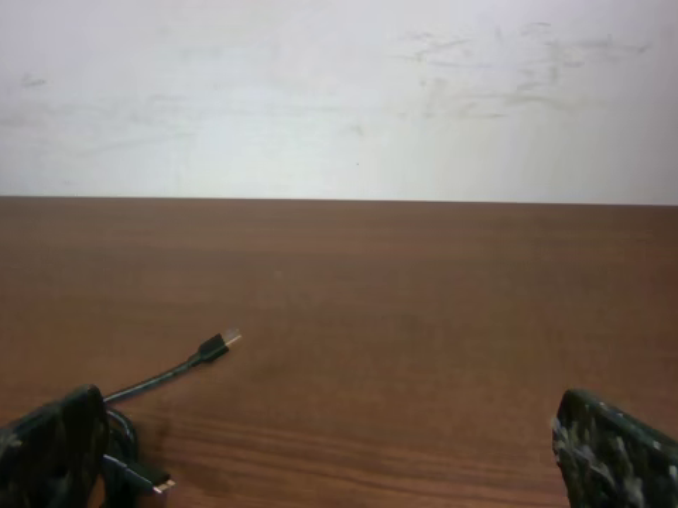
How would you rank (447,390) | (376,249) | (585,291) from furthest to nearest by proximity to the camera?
(376,249) > (585,291) > (447,390)

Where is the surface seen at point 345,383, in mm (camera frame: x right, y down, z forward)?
(5, 97, 344)

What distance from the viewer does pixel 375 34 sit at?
535mm

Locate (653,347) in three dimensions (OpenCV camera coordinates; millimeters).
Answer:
(247, 74, 361)

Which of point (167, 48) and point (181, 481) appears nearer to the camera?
point (181, 481)

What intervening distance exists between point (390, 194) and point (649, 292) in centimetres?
32.1

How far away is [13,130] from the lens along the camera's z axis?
0.671 meters

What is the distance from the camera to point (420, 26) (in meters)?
0.524

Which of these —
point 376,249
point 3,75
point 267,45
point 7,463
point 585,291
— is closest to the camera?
point 7,463

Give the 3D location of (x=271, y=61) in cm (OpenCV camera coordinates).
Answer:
(-8.4, -24.0, 56.8)

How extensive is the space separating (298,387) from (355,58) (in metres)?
0.399

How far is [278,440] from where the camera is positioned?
0.300 m

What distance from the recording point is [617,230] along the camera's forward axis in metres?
0.534

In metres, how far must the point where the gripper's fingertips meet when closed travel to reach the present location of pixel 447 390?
0.259

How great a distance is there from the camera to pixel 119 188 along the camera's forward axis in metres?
0.692

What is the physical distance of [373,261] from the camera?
19.57 inches

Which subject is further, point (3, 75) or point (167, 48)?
point (3, 75)

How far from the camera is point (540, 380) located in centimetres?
33.8

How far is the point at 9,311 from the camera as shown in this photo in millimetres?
444

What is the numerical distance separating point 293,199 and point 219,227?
0.391 ft

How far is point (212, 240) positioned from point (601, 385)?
1.400ft

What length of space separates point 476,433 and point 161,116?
55.8 cm

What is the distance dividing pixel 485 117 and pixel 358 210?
0.196 meters

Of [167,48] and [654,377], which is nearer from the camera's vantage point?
[654,377]

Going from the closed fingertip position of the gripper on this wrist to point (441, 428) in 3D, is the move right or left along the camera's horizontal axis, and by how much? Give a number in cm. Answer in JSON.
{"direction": "right", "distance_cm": 6.9}

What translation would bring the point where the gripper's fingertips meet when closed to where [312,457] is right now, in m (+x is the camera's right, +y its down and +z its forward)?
(-0.015, 0.094, 0.192)

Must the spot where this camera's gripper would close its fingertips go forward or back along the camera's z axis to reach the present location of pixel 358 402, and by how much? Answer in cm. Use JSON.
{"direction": "forward", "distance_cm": 23.1}
